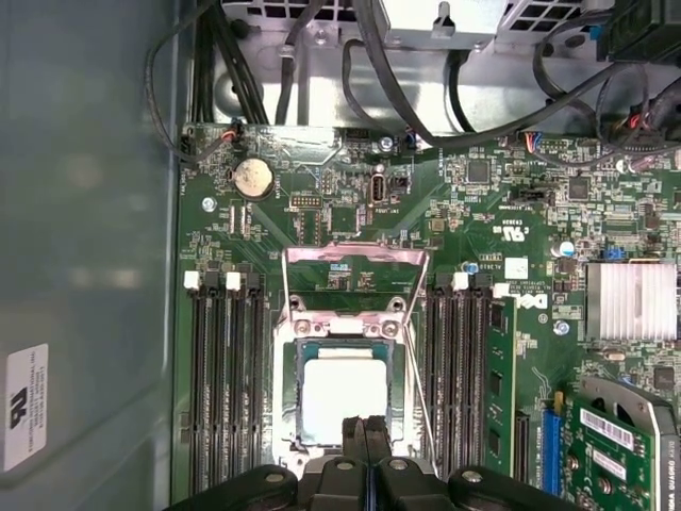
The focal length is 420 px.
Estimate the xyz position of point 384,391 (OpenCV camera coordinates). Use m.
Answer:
(0.024, 0.068, 0.220)

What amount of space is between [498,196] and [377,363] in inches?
4.46

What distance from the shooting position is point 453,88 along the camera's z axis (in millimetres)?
238

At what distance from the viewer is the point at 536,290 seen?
234 millimetres

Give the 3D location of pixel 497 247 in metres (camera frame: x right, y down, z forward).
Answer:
(0.088, -0.007, 0.233)

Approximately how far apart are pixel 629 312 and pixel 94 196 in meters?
0.261

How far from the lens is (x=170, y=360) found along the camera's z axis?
0.722 ft

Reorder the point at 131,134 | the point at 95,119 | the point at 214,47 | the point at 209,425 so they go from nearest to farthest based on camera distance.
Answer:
the point at 95,119, the point at 131,134, the point at 209,425, the point at 214,47

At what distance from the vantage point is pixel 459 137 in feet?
0.732

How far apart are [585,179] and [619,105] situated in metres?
0.057

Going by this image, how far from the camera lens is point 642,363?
0.236 metres

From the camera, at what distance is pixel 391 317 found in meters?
0.225

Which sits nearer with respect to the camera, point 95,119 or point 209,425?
point 95,119

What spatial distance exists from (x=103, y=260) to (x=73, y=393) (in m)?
0.046

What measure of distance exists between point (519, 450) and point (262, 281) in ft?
0.538

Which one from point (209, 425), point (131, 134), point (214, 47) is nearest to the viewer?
point (131, 134)

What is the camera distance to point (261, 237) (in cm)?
22.6

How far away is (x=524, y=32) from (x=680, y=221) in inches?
5.55

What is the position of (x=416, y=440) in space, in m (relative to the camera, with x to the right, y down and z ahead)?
(0.042, 0.097, 0.227)

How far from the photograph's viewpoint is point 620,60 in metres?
0.190

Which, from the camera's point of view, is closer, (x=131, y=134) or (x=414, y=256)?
(x=131, y=134)

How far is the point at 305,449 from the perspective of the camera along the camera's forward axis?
219 millimetres

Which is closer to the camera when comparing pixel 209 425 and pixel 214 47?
pixel 209 425
